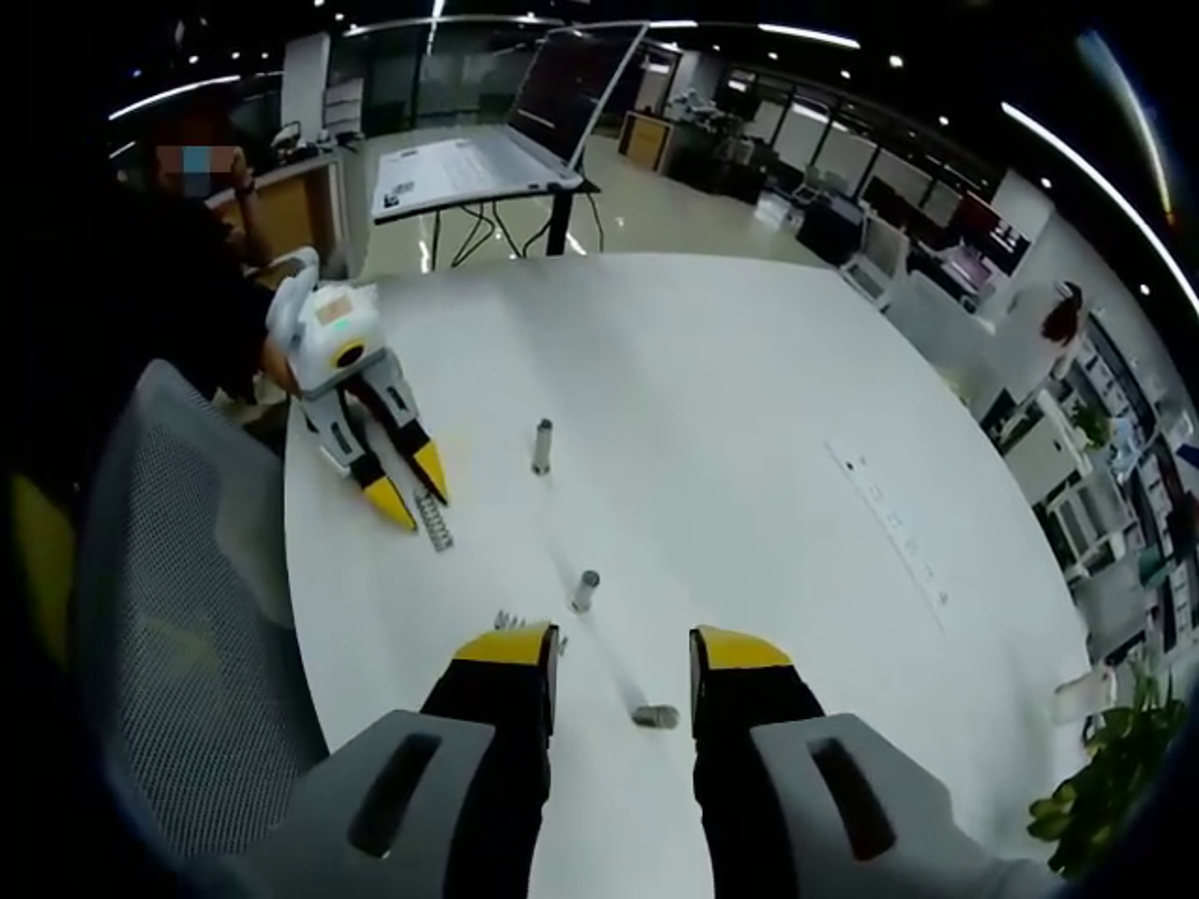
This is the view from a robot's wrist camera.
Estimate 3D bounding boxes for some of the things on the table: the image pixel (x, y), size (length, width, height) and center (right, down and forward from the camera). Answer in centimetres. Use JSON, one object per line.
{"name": "small metal cylinder", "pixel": [652, 716], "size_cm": [1.7, 1.2, 5.7], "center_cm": [3.1, 16.9, 20.8]}

